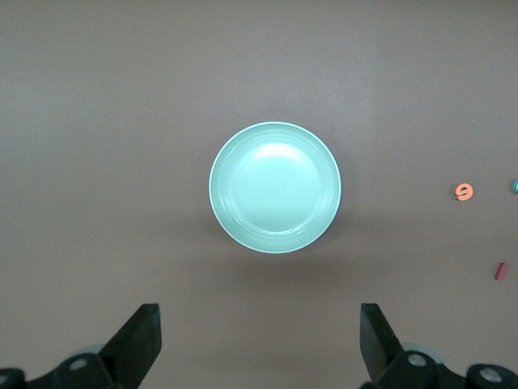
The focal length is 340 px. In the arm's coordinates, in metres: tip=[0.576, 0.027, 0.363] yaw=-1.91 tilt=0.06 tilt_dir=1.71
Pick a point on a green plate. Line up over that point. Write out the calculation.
Green plate: pixel (275, 187)
Spot straight below the gripper: (288, 195)
Error right in the picture: about -0.021 m
Error up in the picture: about 0.012 m
Picture right, in the arm's axes = (cos(yaw), sin(yaw)) = (cos(-1.91), sin(-1.91)) = (-0.333, -0.943)
Picture up, in the arm's axes = (-sin(yaw), cos(yaw)) = (0.943, -0.333)
Move = error right * picture right + error up * picture up = -0.021 * (-0.333, -0.943) + 0.012 * (0.943, -0.333) = (0.018, 0.016) m
New position = tip + move = (0.576, 0.027) + (0.018, 0.016) = (0.594, 0.043) m
Distance to move = sqrt(0.018^2 + 0.016^2) = 0.024 m
Lined up before moving (within 0.02 m)? 0.024 >= 0.02, so no
